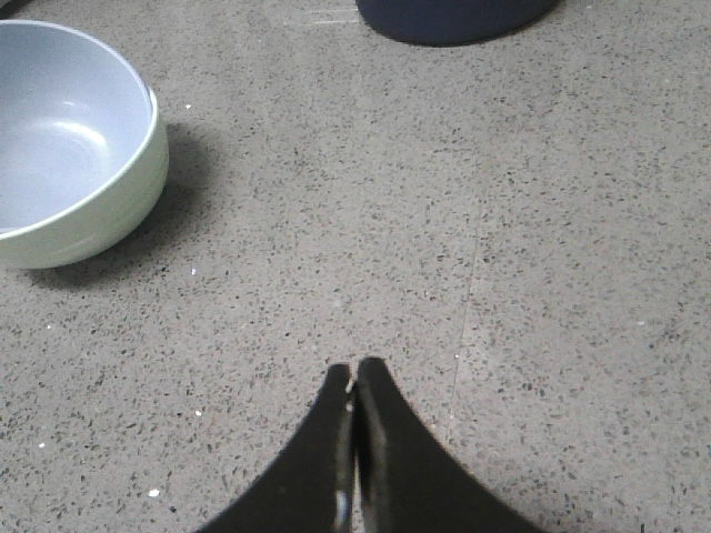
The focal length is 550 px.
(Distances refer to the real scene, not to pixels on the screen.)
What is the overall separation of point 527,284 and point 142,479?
0.188 metres

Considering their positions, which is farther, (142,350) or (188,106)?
(188,106)

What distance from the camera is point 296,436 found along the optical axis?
0.084 m

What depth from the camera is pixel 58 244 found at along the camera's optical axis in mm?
271

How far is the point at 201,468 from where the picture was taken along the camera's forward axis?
9.01 inches

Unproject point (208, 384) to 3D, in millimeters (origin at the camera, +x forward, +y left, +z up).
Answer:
(252, 66, -60)

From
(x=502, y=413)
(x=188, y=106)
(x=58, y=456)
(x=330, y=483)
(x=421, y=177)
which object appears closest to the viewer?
(x=330, y=483)

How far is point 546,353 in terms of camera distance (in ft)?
0.762

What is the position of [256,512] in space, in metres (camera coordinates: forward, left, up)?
(0.065, 0.011, -0.030)

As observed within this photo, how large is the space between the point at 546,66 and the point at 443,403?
0.770ft

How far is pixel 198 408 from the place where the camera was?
0.806ft

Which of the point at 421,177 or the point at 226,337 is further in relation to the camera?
the point at 421,177

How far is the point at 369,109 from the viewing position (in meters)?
0.355

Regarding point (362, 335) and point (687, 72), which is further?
point (687, 72)

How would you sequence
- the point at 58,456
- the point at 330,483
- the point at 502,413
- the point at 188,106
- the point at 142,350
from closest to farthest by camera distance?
1. the point at 330,483
2. the point at 502,413
3. the point at 58,456
4. the point at 142,350
5. the point at 188,106

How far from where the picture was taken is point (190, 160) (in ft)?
1.167

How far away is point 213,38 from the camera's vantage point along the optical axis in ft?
1.467

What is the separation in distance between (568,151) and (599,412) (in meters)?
0.148

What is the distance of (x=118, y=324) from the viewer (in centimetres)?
28.3

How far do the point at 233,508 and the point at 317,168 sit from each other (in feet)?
0.904

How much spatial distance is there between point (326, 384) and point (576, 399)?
0.506ft

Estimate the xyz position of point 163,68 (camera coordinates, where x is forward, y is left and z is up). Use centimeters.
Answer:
(43.3, 14.8, 14.6)

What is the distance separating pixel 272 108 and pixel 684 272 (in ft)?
0.864
